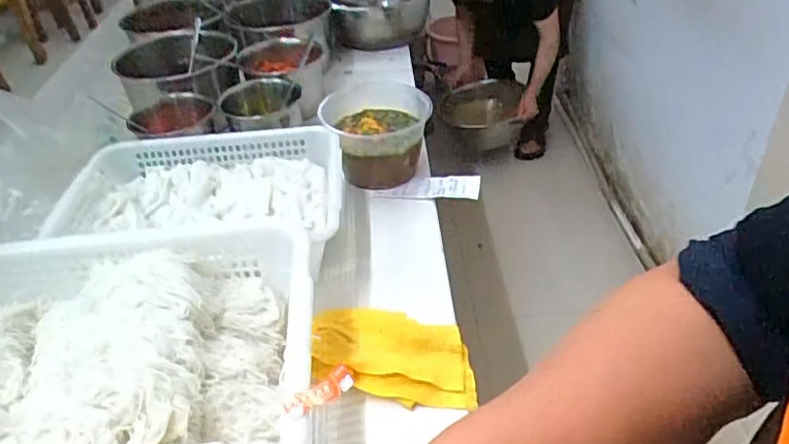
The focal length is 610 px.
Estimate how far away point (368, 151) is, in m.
0.89
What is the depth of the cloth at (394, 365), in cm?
65.7
